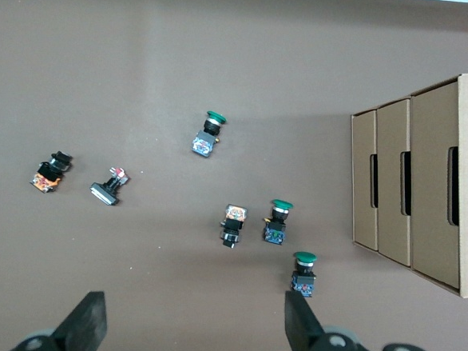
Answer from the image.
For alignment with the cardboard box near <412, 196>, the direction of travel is right.
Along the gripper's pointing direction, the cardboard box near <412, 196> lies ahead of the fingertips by 25.1 centimetres.
